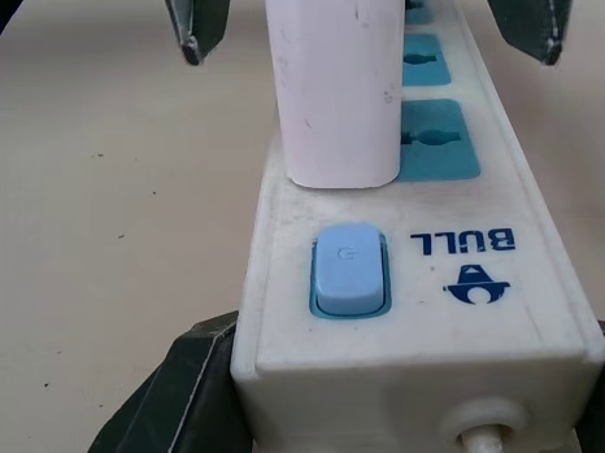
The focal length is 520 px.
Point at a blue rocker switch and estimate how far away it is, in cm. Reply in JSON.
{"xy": [349, 274], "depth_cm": 7.8}
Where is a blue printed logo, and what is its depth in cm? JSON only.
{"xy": [473, 277], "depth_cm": 8.1}
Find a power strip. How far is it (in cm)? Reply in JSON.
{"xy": [479, 332], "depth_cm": 7.4}
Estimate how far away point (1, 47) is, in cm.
22.0
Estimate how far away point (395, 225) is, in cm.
9.0
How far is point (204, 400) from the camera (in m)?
0.066
